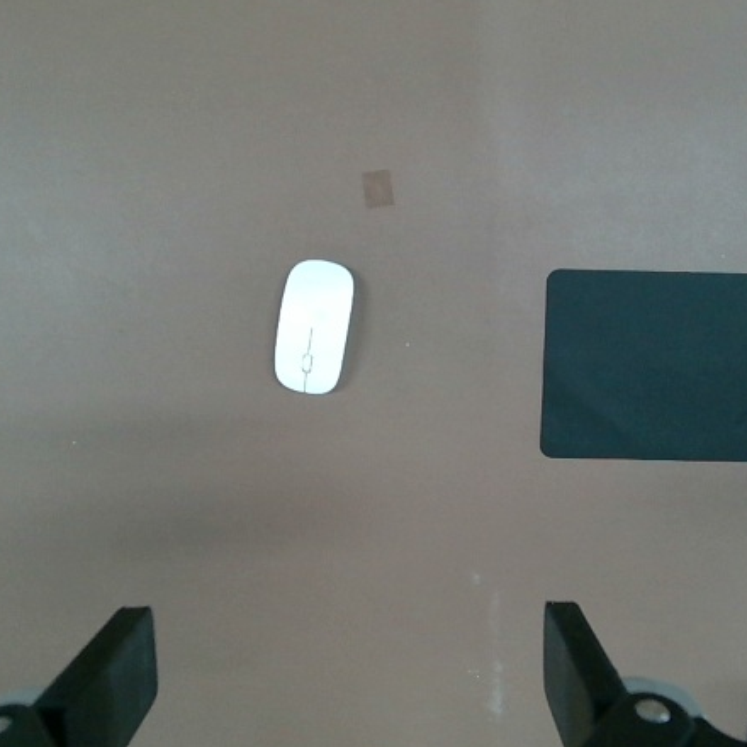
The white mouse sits 55.3 cm from the camera.
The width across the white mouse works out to 5.9 cm.
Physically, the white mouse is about 11.3 cm in length.
